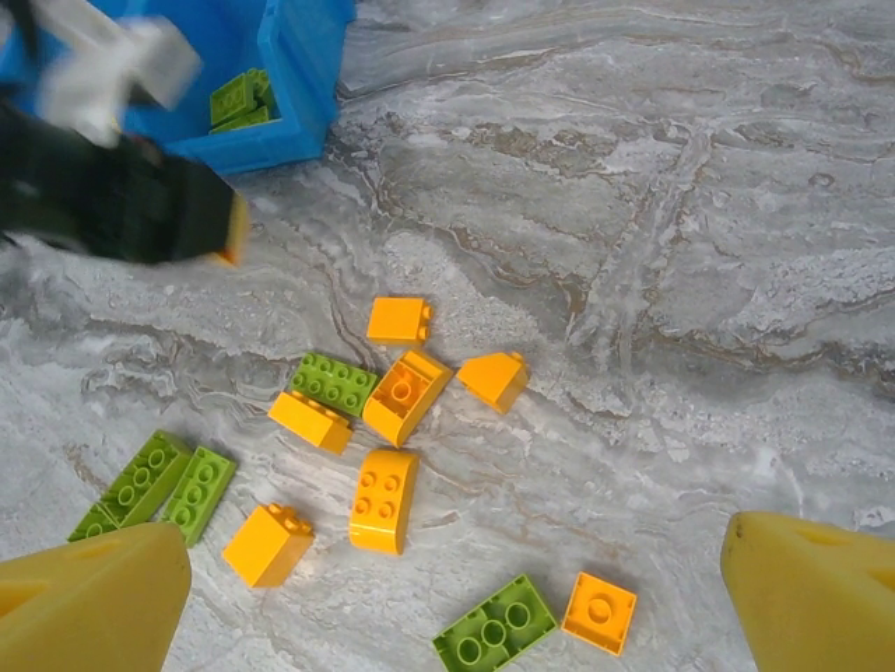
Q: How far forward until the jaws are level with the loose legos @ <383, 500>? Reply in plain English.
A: 192 mm forward.
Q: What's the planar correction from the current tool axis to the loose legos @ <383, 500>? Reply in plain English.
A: Go 41 mm to the left and 163 mm down.
